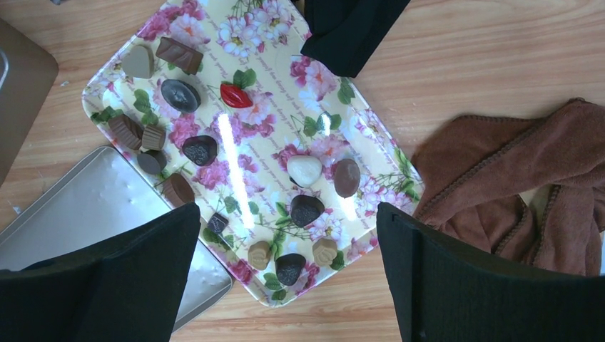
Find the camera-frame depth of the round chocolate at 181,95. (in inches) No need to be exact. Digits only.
11
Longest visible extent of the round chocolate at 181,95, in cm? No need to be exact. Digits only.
4
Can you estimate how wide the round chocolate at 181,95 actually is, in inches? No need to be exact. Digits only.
1
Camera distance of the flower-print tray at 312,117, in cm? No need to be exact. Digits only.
29
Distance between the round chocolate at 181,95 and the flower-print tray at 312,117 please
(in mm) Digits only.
121
